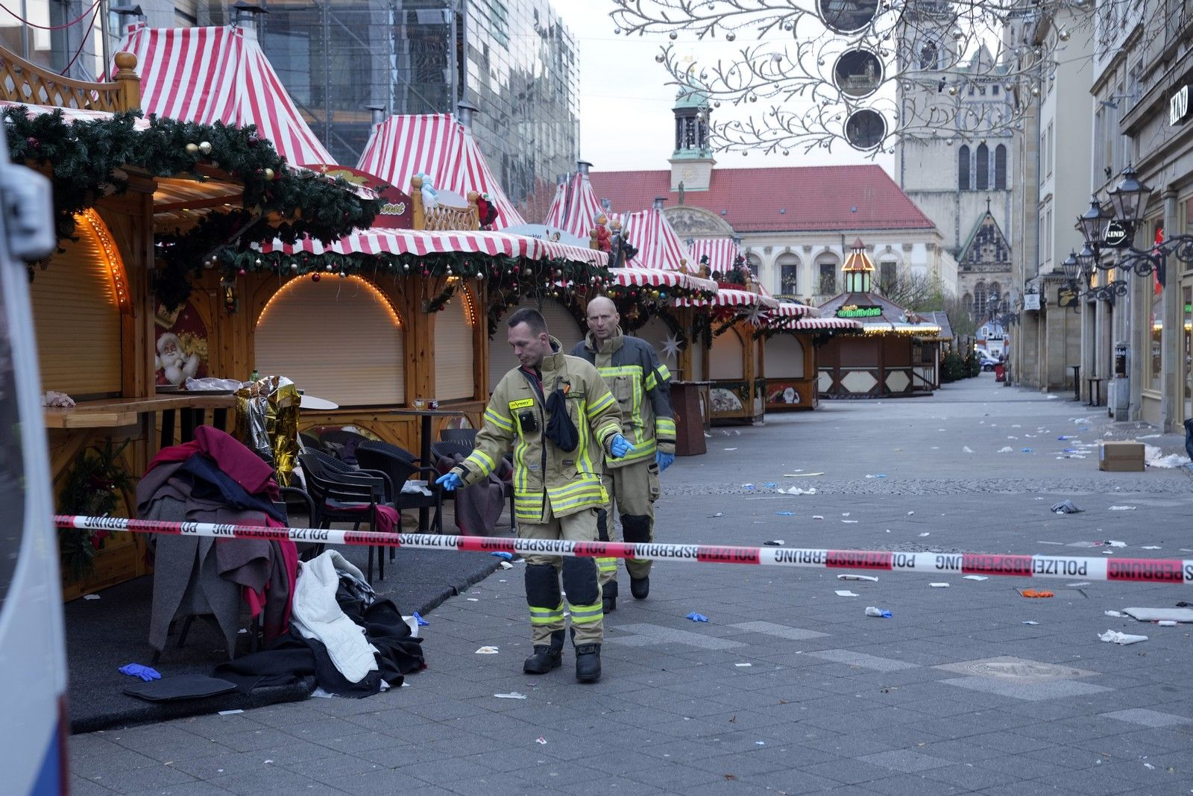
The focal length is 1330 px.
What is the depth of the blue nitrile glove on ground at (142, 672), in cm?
619.9
